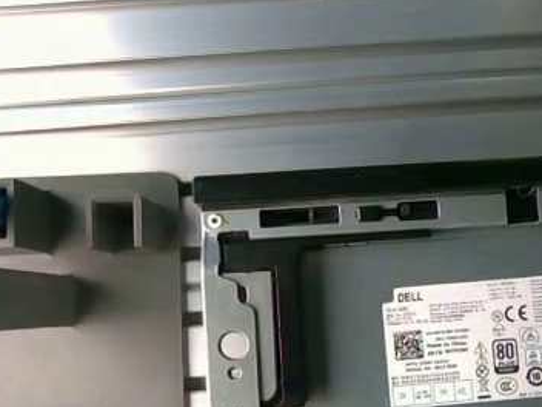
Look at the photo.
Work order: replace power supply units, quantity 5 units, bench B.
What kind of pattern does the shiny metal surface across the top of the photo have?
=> It has long, roughly horizontal grooves and ridges running across it.
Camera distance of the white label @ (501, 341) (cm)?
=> 20.2 cm.
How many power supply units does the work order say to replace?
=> The work order says to replace 5 units.
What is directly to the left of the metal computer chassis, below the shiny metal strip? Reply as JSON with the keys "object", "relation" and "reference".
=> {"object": "grey panel with raised blocks", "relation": "left of", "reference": "metal computer chassis"}
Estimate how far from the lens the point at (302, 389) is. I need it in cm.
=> 20.2 cm.
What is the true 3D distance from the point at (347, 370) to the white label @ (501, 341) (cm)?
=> 5.5 cm.
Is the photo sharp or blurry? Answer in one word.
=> Blurry
